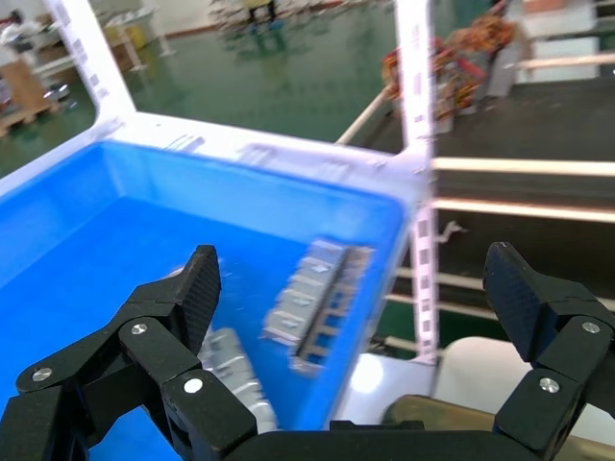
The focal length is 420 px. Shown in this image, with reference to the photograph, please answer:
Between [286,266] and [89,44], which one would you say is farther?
[89,44]

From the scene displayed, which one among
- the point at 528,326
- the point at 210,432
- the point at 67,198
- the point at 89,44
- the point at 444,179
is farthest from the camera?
the point at 444,179

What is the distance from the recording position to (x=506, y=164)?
89.7cm

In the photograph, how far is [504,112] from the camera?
1.21m

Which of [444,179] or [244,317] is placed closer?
[244,317]

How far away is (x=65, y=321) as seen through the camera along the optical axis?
1.226 feet

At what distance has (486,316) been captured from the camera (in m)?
1.18

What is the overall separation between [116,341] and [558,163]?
3.113 feet

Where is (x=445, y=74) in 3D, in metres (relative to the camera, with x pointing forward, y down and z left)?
(1.210, -0.459, -0.406)

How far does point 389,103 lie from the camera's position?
4.676 ft

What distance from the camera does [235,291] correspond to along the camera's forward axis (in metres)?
0.38

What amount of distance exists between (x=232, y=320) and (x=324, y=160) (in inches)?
10.78

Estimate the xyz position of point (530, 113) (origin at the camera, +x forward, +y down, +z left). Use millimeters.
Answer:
(1170, -336, -643)

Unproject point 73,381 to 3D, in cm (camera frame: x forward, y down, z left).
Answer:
(9.4, 3.4, 5.2)

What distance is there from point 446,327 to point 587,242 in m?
0.52

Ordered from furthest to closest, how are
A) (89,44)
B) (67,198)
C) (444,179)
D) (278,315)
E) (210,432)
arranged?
(444,179), (89,44), (67,198), (278,315), (210,432)

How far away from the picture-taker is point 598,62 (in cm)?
131.4

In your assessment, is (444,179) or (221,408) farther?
(444,179)

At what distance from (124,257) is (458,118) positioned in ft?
3.58

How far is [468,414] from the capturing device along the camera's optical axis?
0.52 m

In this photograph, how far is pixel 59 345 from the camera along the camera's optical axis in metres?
0.35

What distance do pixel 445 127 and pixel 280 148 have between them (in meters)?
0.78

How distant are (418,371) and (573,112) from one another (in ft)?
2.94
